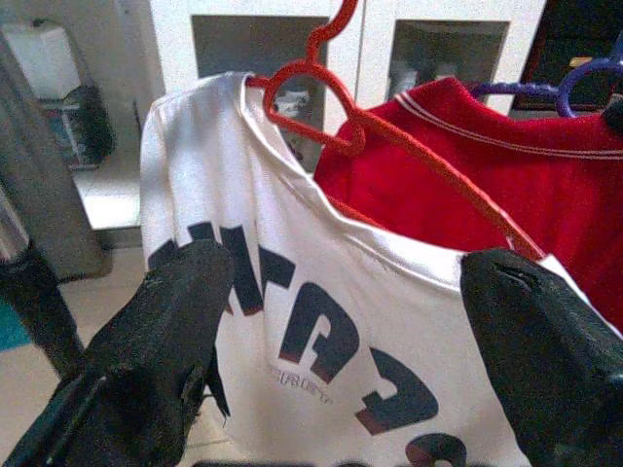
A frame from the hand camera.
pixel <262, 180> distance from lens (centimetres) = 26.6
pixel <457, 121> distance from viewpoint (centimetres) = 27.2
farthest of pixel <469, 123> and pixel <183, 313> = pixel <469, 123>
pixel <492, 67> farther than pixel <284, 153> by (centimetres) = 56.2
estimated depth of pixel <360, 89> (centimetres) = 76.8
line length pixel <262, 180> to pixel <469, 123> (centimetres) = 14.6
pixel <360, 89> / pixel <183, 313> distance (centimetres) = 76.3
